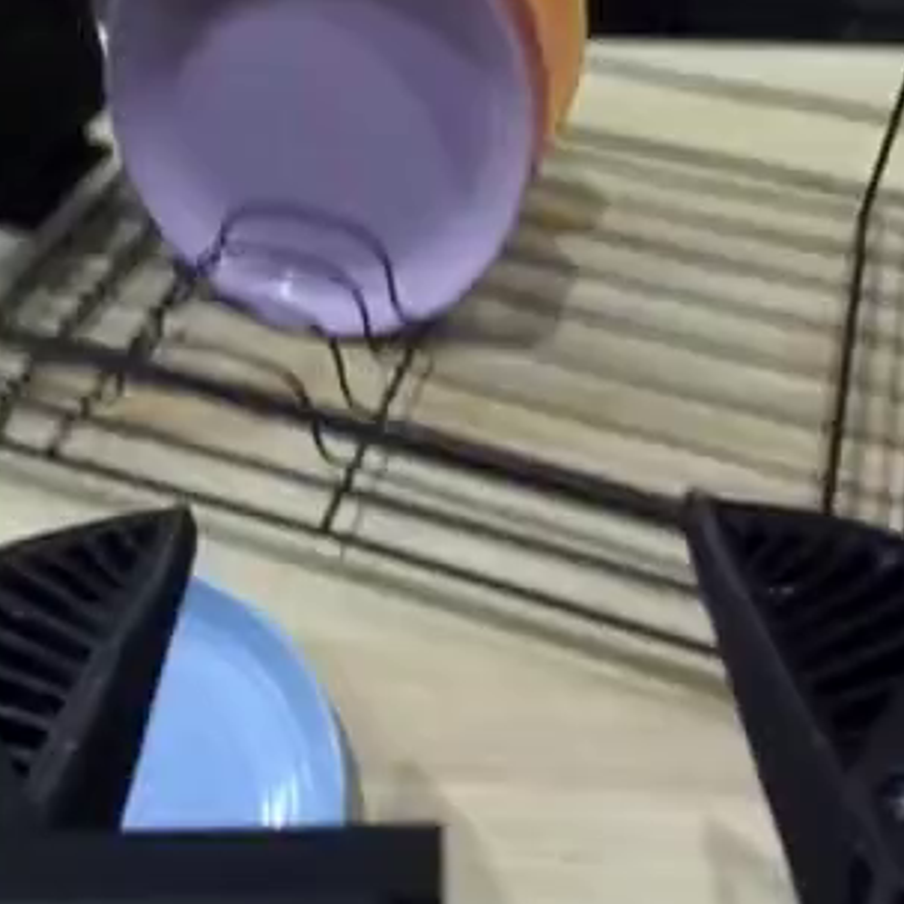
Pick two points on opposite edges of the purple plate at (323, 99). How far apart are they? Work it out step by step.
True size ≈ 17.4 cm
Edges: (114, 114), (535, 114)
Size in pixels = 535 - 114 = 421 px
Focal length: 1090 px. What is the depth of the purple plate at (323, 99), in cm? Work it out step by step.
Depth = focal length × true size / size in pixels = 1090 × 17.4 / 421 = 45.0 cm
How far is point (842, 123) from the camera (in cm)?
59.0
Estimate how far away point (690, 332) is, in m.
0.476
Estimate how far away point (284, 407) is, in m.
0.314
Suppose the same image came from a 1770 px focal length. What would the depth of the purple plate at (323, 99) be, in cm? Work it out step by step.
Depth = focal length × true size / size in pixels = 1770 × 17.4 / 421 = 73.2 cm
